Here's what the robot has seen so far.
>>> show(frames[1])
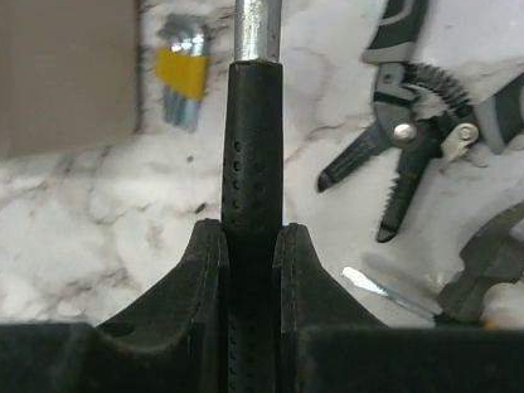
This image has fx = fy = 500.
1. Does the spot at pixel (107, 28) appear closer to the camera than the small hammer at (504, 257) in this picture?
no
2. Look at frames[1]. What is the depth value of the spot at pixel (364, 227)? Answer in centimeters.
roughly 22.7 cm
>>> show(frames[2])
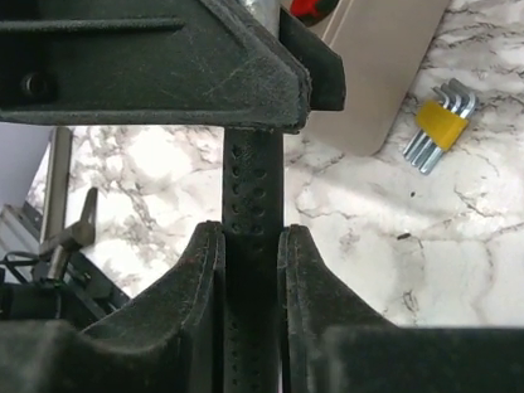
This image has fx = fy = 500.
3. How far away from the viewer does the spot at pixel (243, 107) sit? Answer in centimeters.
roughly 11.5 cm
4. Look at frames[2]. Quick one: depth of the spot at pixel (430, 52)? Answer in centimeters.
roughly 33.9 cm
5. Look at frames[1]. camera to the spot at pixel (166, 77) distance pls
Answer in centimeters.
roughly 26.9 cm
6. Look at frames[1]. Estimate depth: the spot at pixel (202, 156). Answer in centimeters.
roughly 27.5 cm
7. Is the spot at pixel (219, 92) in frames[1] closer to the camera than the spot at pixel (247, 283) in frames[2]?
no
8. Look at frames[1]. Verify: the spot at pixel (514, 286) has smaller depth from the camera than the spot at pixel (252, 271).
no
